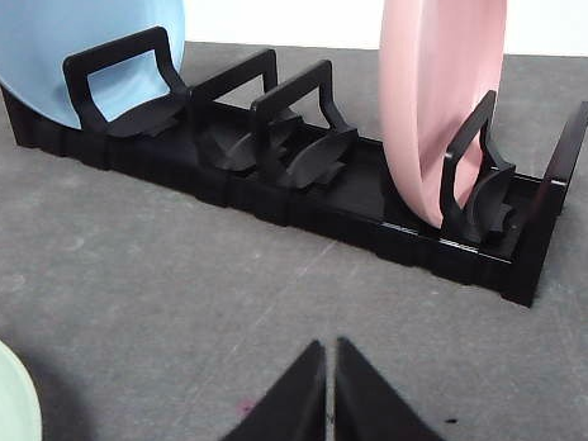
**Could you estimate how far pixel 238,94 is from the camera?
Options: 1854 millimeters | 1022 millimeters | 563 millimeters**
563 millimeters

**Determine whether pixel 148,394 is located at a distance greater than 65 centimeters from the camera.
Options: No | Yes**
No

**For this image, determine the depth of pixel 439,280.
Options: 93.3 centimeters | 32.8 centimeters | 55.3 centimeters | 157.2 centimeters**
32.8 centimeters

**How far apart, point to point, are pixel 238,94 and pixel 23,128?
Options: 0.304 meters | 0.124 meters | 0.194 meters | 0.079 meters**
0.194 meters

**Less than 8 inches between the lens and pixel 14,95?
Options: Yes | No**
No

